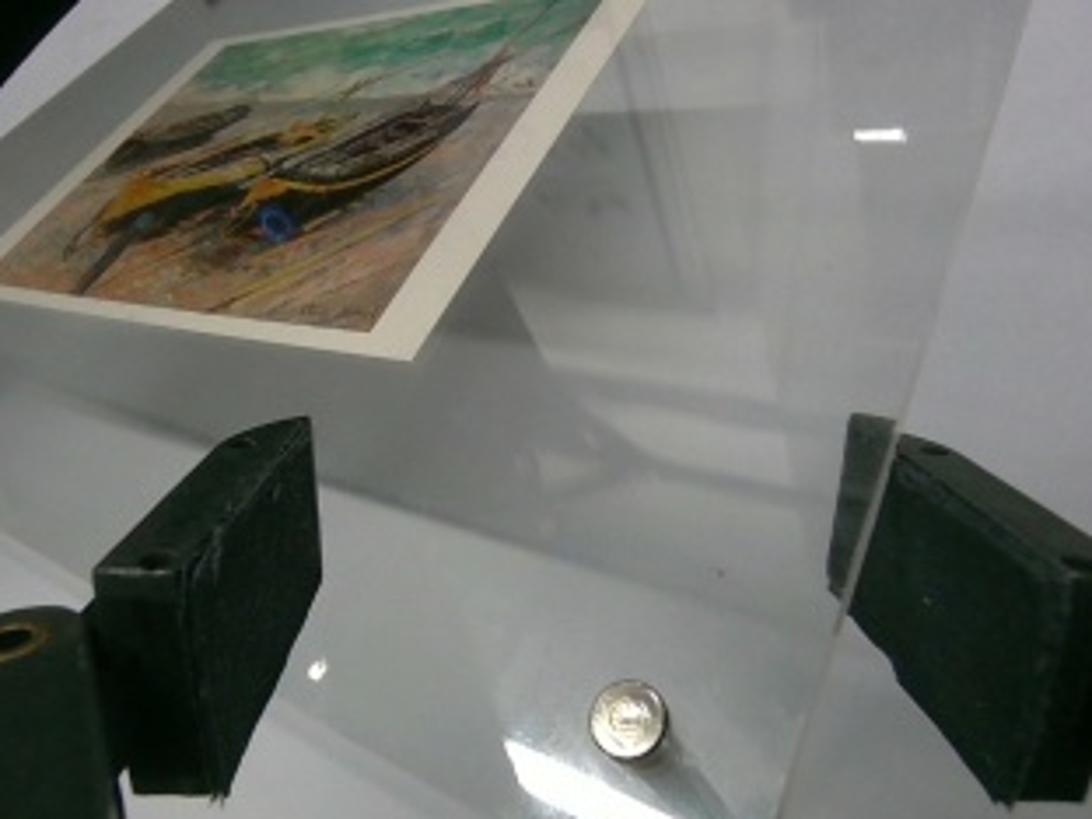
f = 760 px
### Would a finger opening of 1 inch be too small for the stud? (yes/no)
No.

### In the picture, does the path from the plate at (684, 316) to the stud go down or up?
Down.

